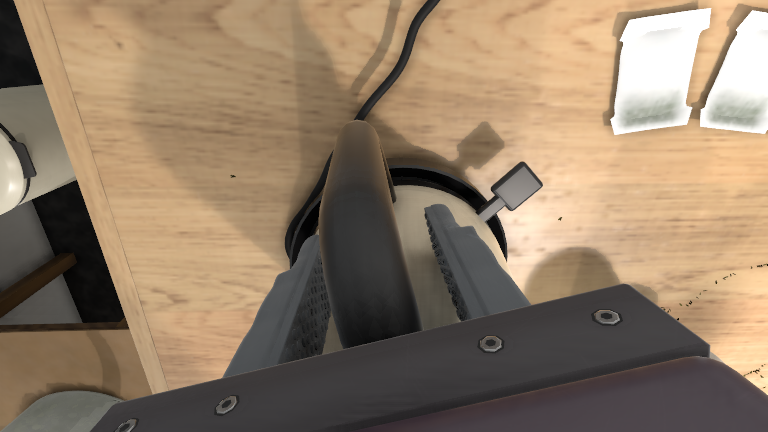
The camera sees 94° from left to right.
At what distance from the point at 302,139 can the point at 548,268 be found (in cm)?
24.6

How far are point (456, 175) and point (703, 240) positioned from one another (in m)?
0.248

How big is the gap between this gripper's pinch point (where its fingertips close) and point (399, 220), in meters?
0.036

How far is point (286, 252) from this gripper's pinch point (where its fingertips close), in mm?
147

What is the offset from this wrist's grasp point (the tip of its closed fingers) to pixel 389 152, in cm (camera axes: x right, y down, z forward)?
(0.6, -6.3, 9.8)

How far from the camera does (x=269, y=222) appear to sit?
0.993ft

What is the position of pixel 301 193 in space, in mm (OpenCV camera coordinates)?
(-67, -18, 294)

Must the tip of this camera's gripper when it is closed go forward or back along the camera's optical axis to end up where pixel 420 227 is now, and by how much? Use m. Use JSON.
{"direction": "forward", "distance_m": 0.025}

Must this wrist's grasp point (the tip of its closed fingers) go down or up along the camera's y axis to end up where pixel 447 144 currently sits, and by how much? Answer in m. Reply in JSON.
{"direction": "up", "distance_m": 0.069}

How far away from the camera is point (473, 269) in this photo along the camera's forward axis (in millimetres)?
111

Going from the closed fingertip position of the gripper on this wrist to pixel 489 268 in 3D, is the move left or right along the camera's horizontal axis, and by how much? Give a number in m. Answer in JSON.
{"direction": "right", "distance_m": 0.034}

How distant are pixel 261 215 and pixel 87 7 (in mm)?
175

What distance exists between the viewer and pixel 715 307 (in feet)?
1.194

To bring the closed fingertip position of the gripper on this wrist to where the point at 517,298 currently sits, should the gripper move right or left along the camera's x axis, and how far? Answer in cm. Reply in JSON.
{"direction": "right", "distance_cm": 3.6}

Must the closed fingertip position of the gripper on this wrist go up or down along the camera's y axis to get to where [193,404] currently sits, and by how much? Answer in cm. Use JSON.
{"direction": "down", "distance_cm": 2.4}

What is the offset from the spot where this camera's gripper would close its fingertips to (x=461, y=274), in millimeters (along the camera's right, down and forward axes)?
(26, 5, -74)

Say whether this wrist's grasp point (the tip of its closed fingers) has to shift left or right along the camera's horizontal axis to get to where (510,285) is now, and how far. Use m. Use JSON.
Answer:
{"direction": "right", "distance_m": 0.036}

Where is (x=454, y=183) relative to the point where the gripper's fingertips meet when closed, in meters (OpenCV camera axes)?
(0.055, -0.038, 0.089)

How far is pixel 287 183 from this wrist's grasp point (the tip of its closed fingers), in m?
0.134

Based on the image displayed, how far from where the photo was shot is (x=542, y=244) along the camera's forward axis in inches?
12.76
